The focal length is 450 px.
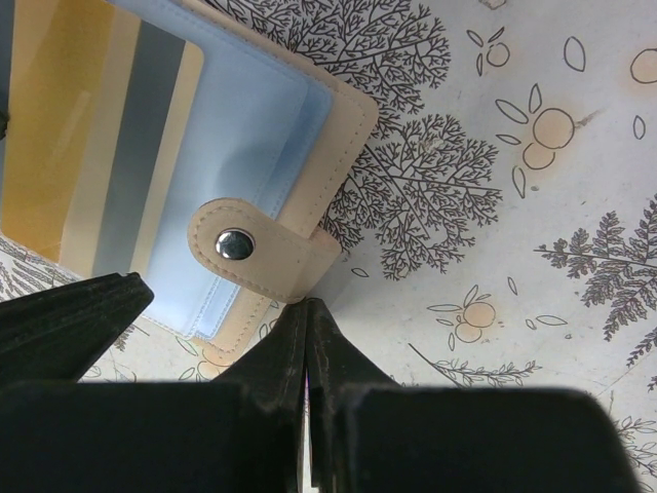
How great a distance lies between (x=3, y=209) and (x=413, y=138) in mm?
133

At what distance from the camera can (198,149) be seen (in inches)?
4.89

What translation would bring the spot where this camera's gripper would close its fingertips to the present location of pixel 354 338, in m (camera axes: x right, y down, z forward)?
(0.016, 0.012, 0.006)

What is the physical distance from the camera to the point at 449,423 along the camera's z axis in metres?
0.032

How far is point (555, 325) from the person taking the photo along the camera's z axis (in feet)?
0.470

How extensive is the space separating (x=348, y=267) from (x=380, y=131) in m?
0.044

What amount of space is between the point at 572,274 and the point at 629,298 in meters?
0.019

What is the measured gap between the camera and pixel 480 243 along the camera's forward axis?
135 mm

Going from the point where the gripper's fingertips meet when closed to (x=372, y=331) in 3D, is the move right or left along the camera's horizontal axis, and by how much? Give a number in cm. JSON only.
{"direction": "right", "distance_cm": 2.2}

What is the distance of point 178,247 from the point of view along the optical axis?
0.138 m

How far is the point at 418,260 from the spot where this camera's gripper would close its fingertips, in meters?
0.039

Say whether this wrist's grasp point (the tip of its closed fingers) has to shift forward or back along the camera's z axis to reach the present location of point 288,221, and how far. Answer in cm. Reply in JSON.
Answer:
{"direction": "back", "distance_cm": 1.9}

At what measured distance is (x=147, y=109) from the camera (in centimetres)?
12.1

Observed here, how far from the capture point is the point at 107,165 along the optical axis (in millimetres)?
129

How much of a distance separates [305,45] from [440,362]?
110 mm

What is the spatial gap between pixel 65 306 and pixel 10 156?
0.077m

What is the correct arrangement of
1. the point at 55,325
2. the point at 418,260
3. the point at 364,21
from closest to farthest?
1. the point at 55,325
2. the point at 364,21
3. the point at 418,260

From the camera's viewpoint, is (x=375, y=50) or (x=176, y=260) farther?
(x=176, y=260)

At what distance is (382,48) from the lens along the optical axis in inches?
4.55

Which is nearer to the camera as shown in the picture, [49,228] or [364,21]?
[364,21]

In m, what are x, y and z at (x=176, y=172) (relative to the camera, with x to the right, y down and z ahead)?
(-0.044, -0.022, 0.127)

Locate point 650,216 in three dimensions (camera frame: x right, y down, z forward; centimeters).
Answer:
(8.9, -0.8, 12.5)

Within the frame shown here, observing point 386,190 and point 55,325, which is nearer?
point 55,325

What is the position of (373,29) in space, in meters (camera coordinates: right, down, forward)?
(0.011, -0.055, 0.114)

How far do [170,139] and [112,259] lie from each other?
4.7 centimetres

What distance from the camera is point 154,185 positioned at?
130 millimetres

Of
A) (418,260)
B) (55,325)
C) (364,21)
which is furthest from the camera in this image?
(418,260)
